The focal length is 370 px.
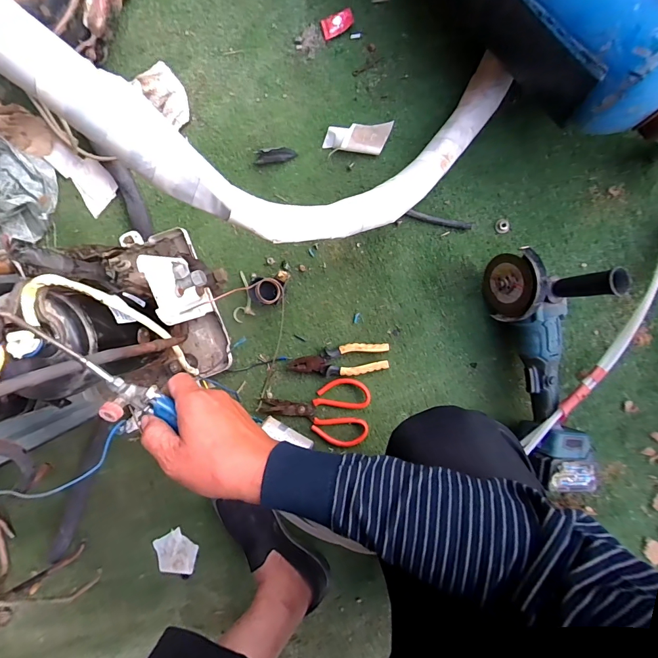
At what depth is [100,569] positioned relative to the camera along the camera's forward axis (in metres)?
0.76

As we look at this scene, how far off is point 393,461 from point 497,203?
461mm

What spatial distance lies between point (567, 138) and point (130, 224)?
2.416 ft

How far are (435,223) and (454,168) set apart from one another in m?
0.09

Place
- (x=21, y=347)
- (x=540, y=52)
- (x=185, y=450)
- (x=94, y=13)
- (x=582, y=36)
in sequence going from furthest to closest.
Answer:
(x=94, y=13) → (x=540, y=52) → (x=582, y=36) → (x=21, y=347) → (x=185, y=450)

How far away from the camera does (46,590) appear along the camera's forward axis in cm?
77.6

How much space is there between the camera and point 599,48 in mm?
394

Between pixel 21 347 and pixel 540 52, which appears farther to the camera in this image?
pixel 540 52

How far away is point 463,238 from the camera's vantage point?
1.891 feet

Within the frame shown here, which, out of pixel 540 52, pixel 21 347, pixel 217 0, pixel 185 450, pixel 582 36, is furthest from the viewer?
pixel 217 0

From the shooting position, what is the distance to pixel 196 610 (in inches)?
29.88

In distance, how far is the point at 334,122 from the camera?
59.0 centimetres

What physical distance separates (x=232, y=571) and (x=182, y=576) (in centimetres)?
10.6

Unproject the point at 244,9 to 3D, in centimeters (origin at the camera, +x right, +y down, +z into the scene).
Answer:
(-13.8, -52.3, 59.8)

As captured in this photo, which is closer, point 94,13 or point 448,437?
point 448,437

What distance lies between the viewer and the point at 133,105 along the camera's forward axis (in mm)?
285

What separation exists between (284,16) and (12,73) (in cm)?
50.9

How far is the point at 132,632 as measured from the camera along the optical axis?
78.3cm

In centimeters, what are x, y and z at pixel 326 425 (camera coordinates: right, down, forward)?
(-0.5, 16.9, 63.9)

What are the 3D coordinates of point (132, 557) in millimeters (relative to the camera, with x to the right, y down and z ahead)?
(-400, 466, 746)

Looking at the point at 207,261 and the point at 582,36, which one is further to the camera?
the point at 207,261

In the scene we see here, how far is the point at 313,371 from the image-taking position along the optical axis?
0.64 metres

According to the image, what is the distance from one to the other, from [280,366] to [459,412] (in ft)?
1.13
